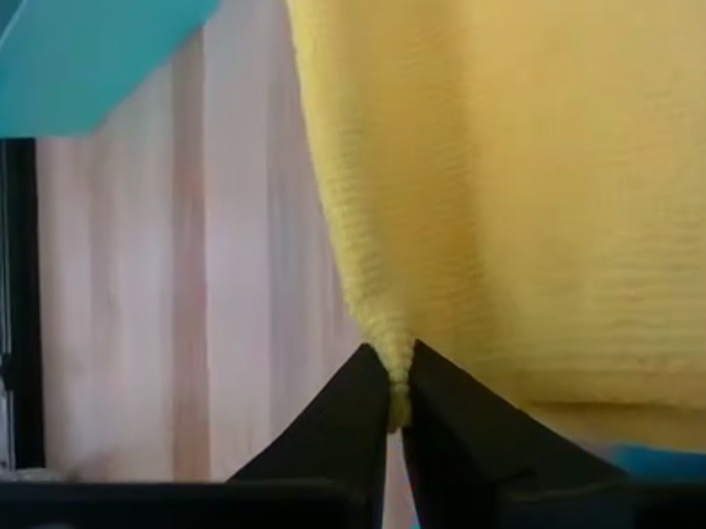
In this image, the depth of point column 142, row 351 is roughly 11.3 inches.
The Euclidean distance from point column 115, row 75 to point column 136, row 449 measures 7.4 inches.
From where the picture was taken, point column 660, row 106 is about 4.3 inches away.
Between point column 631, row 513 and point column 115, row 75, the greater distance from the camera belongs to point column 115, row 75.
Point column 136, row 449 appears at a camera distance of 11.7 inches.
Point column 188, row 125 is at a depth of 9.8 inches.
